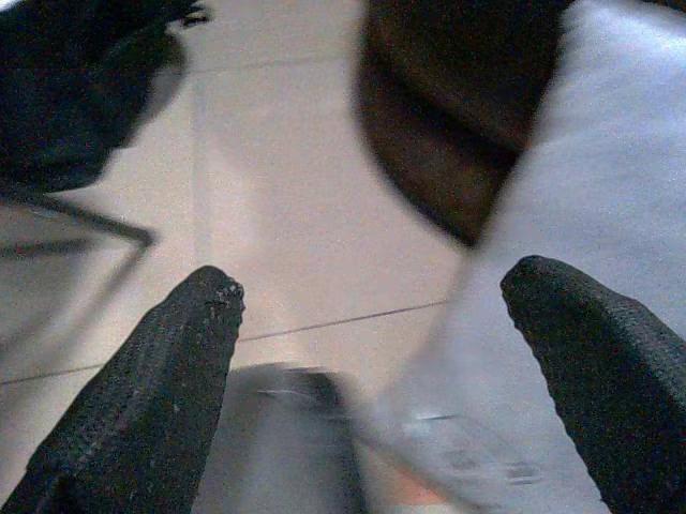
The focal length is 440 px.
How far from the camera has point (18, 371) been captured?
472 millimetres

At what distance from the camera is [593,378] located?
76 millimetres

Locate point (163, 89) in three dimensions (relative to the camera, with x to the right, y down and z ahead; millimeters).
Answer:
(-322, -295, 762)

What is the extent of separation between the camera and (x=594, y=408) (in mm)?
76

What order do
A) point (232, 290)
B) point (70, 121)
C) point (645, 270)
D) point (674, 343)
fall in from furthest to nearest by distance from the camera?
point (70, 121), point (645, 270), point (232, 290), point (674, 343)

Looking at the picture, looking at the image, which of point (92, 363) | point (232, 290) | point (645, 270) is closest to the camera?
point (232, 290)

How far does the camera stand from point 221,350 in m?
0.090

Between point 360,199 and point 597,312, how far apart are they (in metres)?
0.546

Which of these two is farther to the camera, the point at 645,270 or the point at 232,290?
the point at 645,270

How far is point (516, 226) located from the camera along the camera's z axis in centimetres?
29.5

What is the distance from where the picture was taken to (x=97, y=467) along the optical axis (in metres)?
0.054

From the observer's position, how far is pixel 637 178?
238mm

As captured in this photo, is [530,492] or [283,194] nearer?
[530,492]

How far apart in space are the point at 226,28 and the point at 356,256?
624mm

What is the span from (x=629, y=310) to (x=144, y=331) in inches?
3.18

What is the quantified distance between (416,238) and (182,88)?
513 mm

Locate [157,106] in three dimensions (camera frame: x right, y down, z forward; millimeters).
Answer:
(-321, -255, 734)

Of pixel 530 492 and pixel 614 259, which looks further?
pixel 530 492

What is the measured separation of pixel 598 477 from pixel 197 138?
2.326 feet

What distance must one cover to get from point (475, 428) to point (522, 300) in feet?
0.817

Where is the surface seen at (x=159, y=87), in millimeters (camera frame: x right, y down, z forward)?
(-332, -301, 766)

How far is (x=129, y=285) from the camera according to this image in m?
0.528

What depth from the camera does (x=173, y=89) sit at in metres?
0.763
